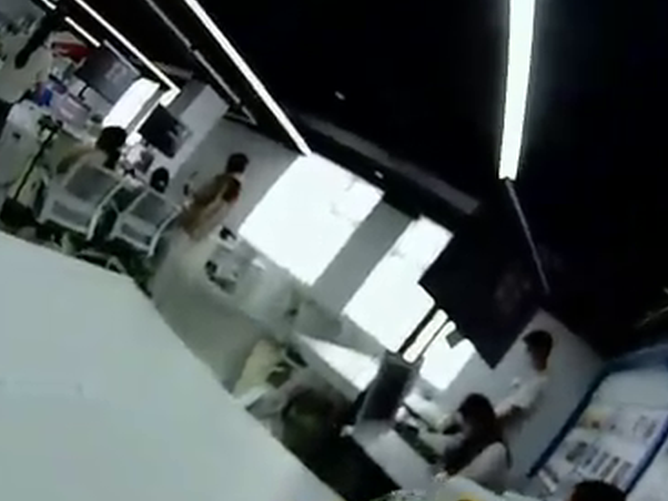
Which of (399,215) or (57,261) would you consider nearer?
(57,261)

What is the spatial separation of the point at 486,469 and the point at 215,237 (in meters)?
3.556

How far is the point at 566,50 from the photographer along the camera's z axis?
1.570m

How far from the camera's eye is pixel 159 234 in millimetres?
3106

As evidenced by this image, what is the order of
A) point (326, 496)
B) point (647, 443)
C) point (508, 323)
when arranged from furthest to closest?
point (647, 443), point (508, 323), point (326, 496)

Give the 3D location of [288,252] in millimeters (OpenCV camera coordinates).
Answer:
(-636, 17, 5406)

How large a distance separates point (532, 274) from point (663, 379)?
2.284 meters

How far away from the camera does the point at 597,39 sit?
4.426 feet

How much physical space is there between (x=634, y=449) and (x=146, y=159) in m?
4.690

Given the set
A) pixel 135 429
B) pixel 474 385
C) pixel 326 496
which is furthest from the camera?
pixel 474 385

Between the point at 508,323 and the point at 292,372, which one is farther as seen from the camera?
the point at 292,372

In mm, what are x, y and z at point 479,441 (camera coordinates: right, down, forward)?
(726, 945, 1663)

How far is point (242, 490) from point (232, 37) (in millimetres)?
4188

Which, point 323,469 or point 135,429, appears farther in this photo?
point 323,469

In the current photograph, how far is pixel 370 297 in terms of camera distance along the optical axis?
4871mm

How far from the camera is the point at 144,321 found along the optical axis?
0.972 m

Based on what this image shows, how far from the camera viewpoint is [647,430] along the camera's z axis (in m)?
1.779

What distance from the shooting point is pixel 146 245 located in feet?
9.959

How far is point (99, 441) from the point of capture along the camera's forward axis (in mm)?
445

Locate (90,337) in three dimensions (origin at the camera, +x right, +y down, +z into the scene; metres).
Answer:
(-0.525, 0.151, 0.688)

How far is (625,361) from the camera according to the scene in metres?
3.146

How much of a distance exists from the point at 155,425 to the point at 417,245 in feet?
15.102

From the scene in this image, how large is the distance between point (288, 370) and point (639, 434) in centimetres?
252.3
